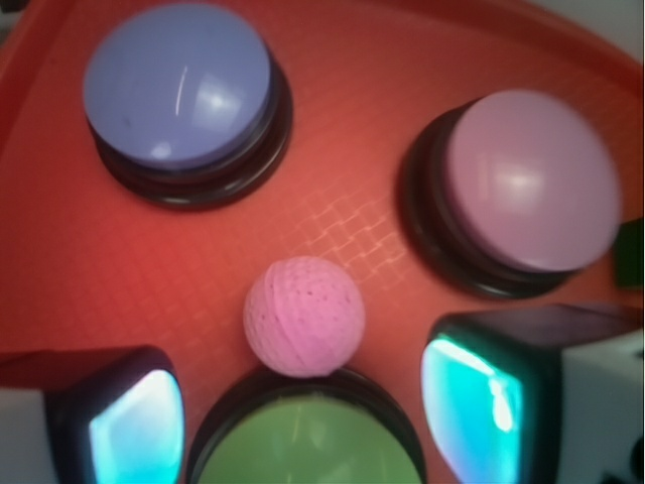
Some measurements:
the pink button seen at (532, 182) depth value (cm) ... 11.1
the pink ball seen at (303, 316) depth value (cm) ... 10.0
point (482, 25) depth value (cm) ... 16.2
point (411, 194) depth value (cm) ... 13.3
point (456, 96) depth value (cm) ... 15.4
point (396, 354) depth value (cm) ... 13.0
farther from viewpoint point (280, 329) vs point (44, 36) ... point (44, 36)
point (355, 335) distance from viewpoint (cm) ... 10.5
